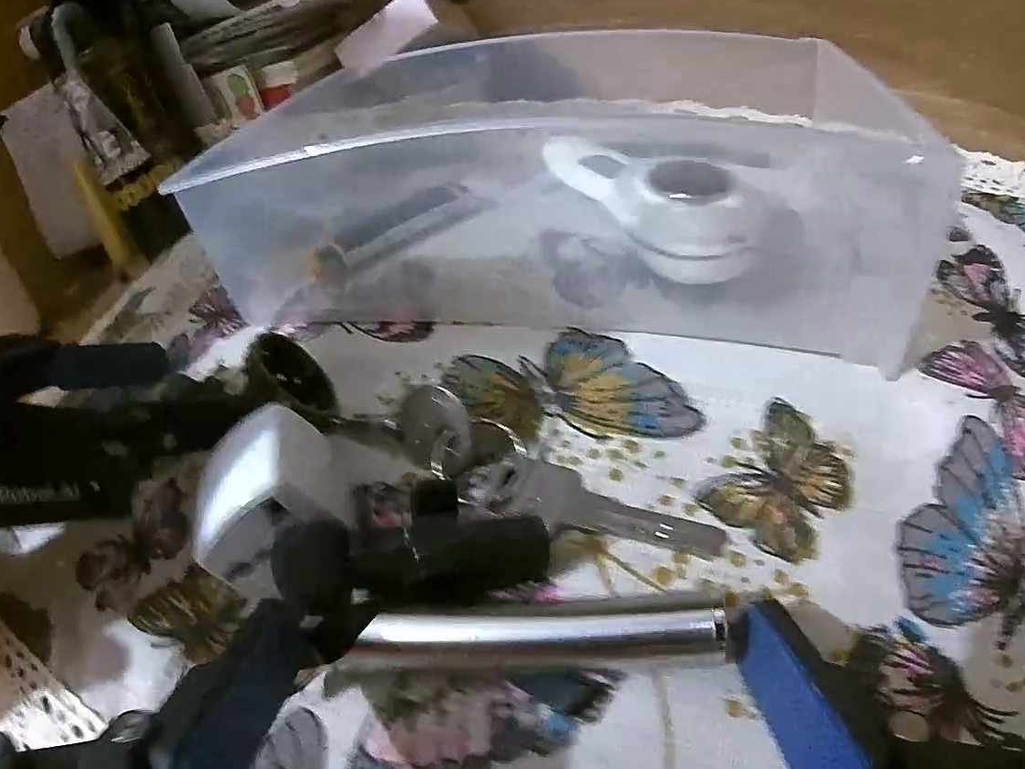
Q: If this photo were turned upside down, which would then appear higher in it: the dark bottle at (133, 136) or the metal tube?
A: The metal tube.
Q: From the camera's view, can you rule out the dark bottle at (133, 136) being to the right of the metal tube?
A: Yes.
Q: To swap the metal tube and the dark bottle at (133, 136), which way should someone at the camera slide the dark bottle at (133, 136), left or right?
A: Right.
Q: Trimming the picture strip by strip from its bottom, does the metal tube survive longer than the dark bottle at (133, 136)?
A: No.
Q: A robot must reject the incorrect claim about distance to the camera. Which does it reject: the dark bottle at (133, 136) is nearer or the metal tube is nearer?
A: The dark bottle is nearer.
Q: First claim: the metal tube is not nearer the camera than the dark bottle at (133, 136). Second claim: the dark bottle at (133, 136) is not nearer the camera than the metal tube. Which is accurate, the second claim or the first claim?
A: The second claim.
